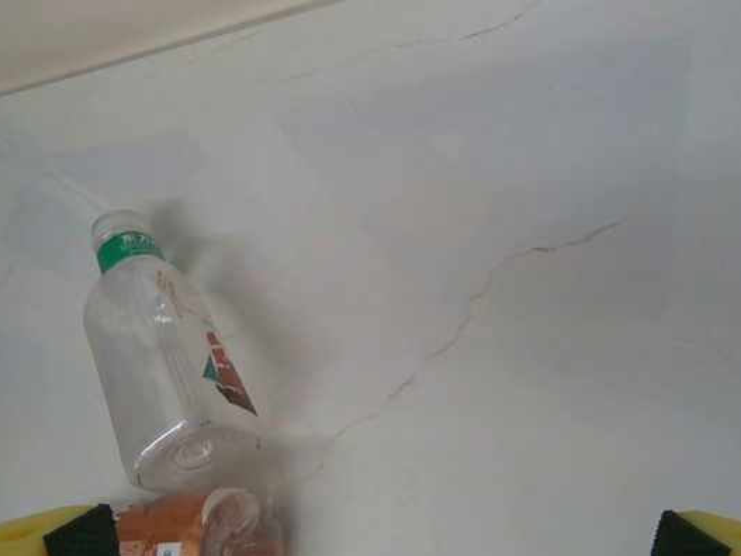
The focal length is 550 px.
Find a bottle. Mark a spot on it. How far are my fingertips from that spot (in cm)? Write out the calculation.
Where the fingertips would meet: at (384, 535), depth ≈ 9.4 cm
Bottle: at (184, 418), depth ≈ 25.6 cm
Forward = object depth - fingertip depth = 25.6 - 9.4 = 16.2 cm
Right of the fingertips ≈ -9.1 cm
Down from the fingertips ≈ 0.4 cm
Distance = √(forward² + right² + down²) = √(16.2² + (-9.1)² + 0.4²) = 18.6 cm
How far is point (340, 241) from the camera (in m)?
0.340
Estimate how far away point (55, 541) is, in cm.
7.8
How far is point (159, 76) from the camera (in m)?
0.499
